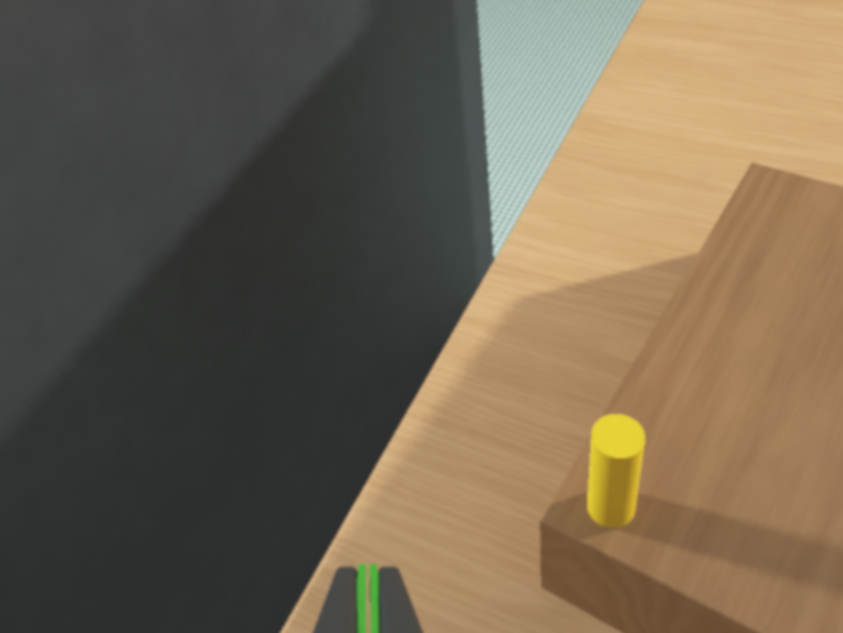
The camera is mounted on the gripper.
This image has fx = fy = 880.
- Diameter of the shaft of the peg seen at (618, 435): 0.5 inches
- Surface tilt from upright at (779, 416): 90°
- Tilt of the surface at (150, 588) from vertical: 0°
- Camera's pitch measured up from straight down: 41°
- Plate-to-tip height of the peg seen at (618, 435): 1.5 inches
